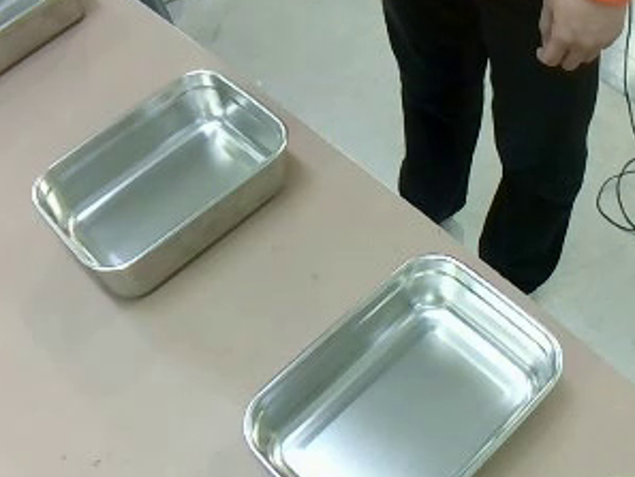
How far back from the lens is the surface at [599, 467]? Answer in a sentence.
=> The depth is 46.8 cm.
Along the viewing direction, how far away is the surface at [486, 137]? Tell me briefly.
=> Depth: 181.4 cm.
Which one is more in the foreground, the surface at [50, 197] or the surface at [73, 41]? Answer in a sentence.
=> The nearer one is the surface at [50, 197].
Which is closer to where the photo was taken from, the surface at [1, 253] or the surface at [364, 39]? Answer in a sentence.
=> The surface at [1, 253] is closer.
